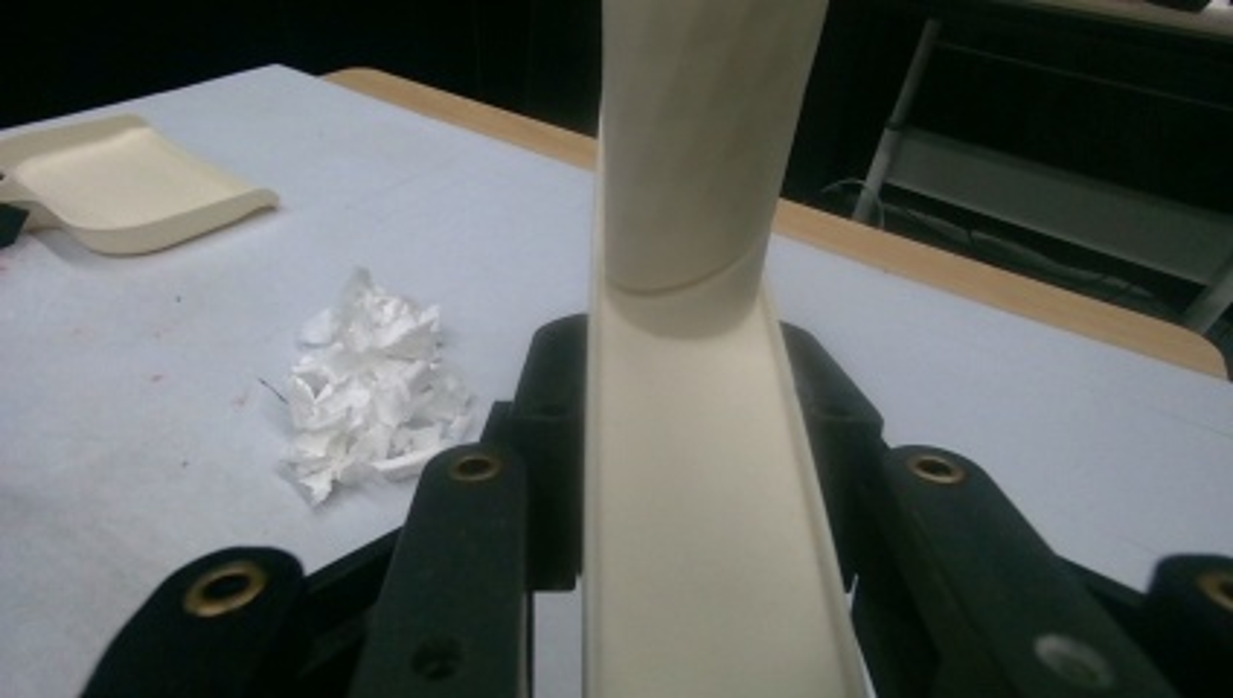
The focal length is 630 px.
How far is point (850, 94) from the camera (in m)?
1.550
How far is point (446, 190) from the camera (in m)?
0.443
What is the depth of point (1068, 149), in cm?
136.8
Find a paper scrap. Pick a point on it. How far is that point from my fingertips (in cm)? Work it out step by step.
Where the fingertips would meet: pixel (665, 385), depth: about 11.2 cm
Paper scrap: pixel (379, 399), depth: about 28.2 cm
Forward = object depth - fingertip depth = 28.2 - 11.2 = 17.0 cm
Right of the fingertips: about -11.4 cm
Down from the fingertips: about 1.6 cm
Distance = sqrt(forward^2 + right^2 + down^2) = sqrt(17.0^2 + (-11.4)^2 + 1.6^2) = 20.5 cm
